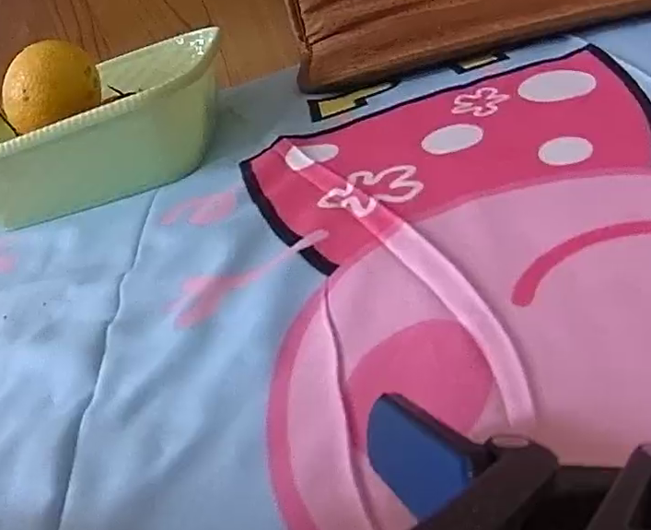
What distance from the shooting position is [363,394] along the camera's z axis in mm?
191

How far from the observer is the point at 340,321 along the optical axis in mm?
219

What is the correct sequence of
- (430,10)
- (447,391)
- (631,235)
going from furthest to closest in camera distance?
(430,10)
(631,235)
(447,391)

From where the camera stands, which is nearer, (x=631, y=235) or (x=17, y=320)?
(x=631, y=235)

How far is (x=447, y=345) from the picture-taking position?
197 millimetres

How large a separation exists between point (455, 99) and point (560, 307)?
0.576ft

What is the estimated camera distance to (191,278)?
0.868ft

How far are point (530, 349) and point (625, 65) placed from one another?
20.6 cm

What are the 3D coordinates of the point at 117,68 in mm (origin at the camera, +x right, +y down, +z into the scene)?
(-146, -142, 466)

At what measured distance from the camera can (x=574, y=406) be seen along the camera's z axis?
0.547 feet

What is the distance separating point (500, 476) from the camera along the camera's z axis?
89 mm

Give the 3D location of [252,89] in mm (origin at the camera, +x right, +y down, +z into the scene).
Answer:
(-50, -125, 482)

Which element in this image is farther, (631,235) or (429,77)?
(429,77)

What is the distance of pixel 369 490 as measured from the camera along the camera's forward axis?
164 millimetres

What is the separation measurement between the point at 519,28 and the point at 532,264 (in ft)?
0.703

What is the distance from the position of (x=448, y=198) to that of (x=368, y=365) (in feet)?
0.295

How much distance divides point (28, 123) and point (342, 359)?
274 mm

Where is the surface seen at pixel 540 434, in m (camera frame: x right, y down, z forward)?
(0.055, 0.041, 0.163)

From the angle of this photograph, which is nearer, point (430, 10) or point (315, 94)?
point (315, 94)

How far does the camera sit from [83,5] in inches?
20.07

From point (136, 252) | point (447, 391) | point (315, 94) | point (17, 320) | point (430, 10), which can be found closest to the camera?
point (447, 391)

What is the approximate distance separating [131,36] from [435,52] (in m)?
0.277

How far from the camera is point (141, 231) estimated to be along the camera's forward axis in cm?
31.6
